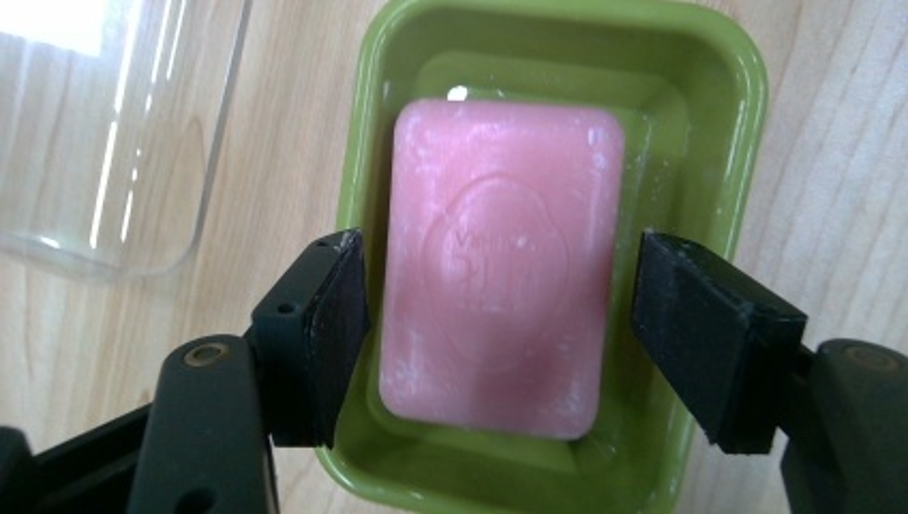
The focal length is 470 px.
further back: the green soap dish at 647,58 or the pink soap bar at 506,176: the green soap dish
